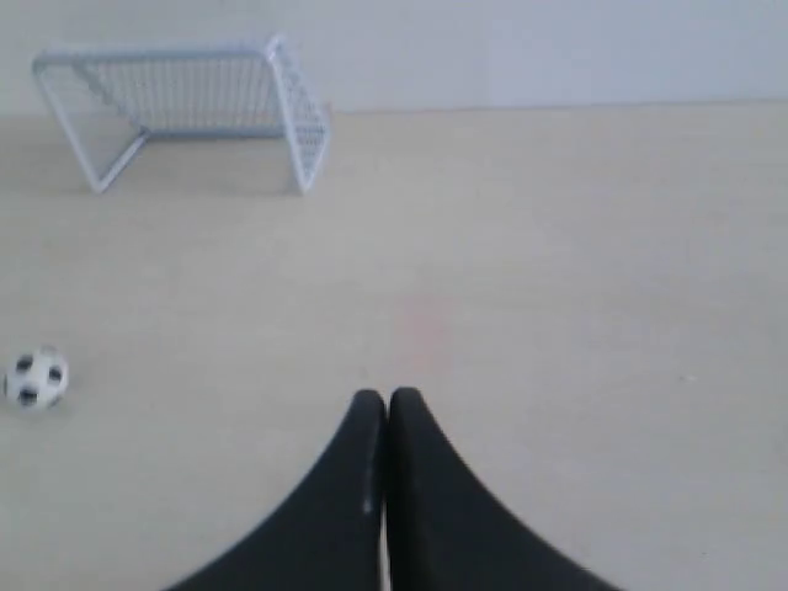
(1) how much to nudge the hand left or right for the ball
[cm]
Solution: 22.6 centimeters to the left
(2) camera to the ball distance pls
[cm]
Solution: 39.5 centimeters
